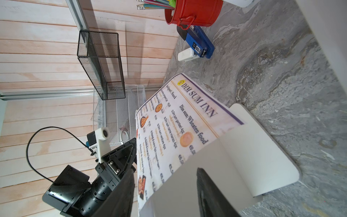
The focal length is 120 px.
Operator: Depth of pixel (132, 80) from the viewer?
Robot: 83.7 centimetres.
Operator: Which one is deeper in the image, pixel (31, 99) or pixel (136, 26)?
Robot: Pixel (31, 99).
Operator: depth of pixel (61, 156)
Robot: 71.5 centimetres.
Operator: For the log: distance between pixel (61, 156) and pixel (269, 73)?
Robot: 100.0 centimetres.
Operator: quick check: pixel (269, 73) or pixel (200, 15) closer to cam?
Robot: Pixel (269, 73).
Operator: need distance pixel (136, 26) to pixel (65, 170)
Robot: 52.0 centimetres.
